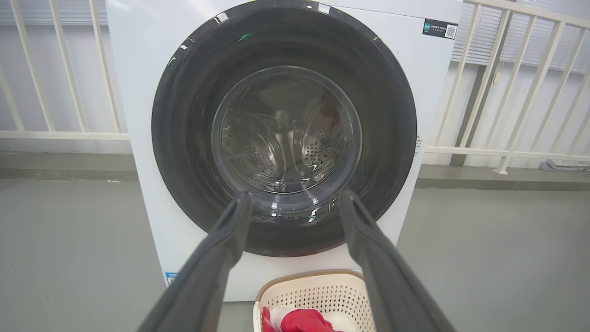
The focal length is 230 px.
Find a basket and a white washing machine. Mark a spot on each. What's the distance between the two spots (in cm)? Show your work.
Basket: at (328, 291), depth ≈ 59.6 cm
White washing machine: at (281, 89), depth ≈ 43.1 cm
Offset in the image plane ≈ 48.4 cm
Depth offset = 59.6 − 43.1 = 16.5 cm
Total distance = √(offset in the image plane² + depth offset²) = √(48.4² + 16.5²) = 51.1 cm
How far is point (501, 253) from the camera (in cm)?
98.2
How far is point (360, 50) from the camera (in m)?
0.361
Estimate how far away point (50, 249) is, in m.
0.682
